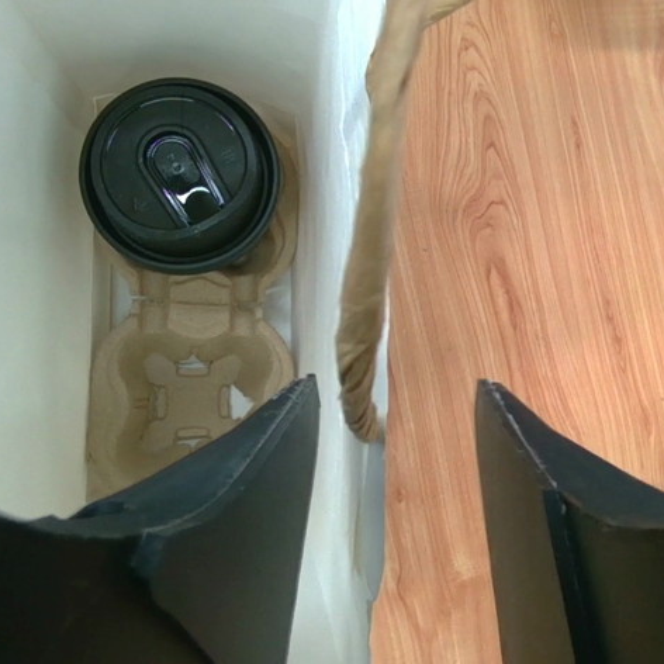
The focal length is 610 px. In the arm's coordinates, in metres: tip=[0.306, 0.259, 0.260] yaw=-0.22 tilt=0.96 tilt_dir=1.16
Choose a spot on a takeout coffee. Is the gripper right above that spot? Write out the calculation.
Takeout coffee: pixel (179, 175)
Where the gripper would land: (295, 371)
Error right in the image: about -0.063 m
Error up in the image: about 0.087 m
Image right, in the arm's axes = (cos(yaw), sin(yaw)) = (cos(-0.22), sin(-0.22)) = (0.976, -0.218)
Image up, in the arm's axes = (-sin(yaw), cos(yaw)) = (0.218, 0.976)
Move = error right * image right + error up * image up = -0.063 * (0.976, -0.218) + 0.087 * (0.218, 0.976) = (-0.043, 0.099) m
Target = tip + move = (0.306, 0.259) + (-0.043, 0.099) = (0.263, 0.358) m
Distance to move = sqrt((-0.043)^2 + 0.099^2) = 0.108 m
Lined up (within 0.02 m)? 0.108 >= 0.02, so no
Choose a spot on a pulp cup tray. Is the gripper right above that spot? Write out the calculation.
Pulp cup tray: pixel (187, 376)
Where the gripper would land: (295, 371)
Error right in the image: about -0.063 m
Error up in the image: about -0.002 m
Image right, in the arm's axes = (cos(yaw), sin(yaw)) = (cos(-0.22), sin(-0.22)) = (0.976, -0.218)
Image up, in the arm's axes = (-sin(yaw), cos(yaw)) = (0.218, 0.976)
Move = error right * image right + error up * image up = -0.063 * (0.976, -0.218) + (-0.002) * (0.218, 0.976) = (-0.062, 0.012) m
Target = tip + move = (0.306, 0.259) + (-0.062, 0.012) = (0.244, 0.271) m
Distance to move = sqrt((-0.062)^2 + 0.012^2) = 0.063 m
Lined up (within 0.02 m)? 0.063 >= 0.02, so no
